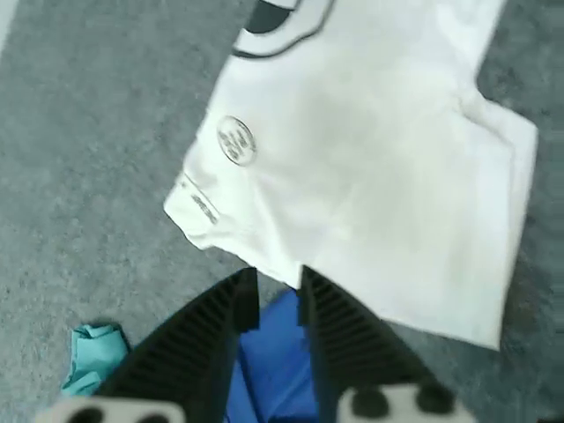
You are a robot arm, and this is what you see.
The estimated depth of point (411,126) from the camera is 0.232 metres.
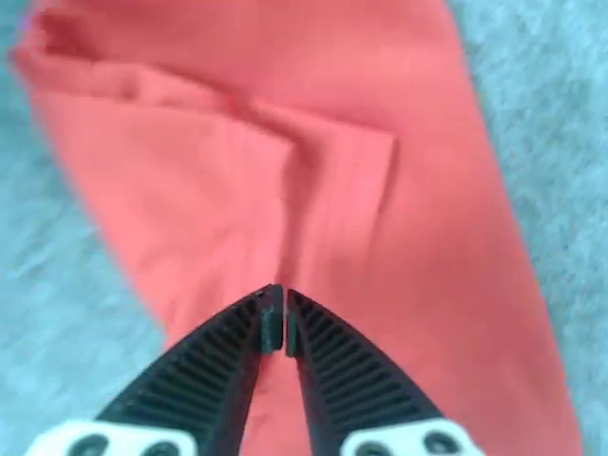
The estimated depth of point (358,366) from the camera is 0.098 metres.
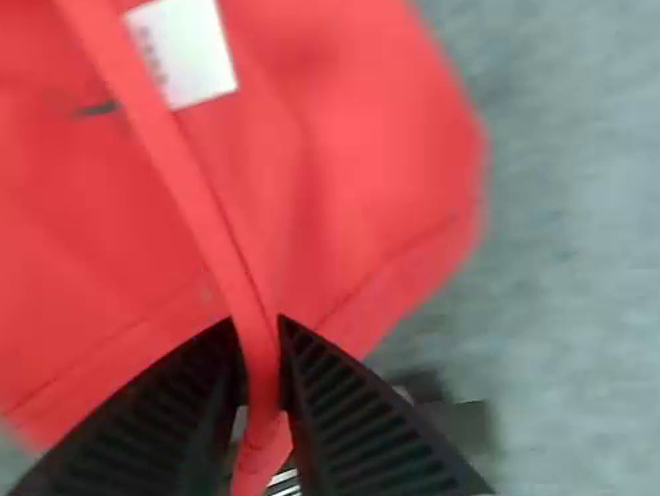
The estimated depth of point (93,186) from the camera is 0.173 metres.
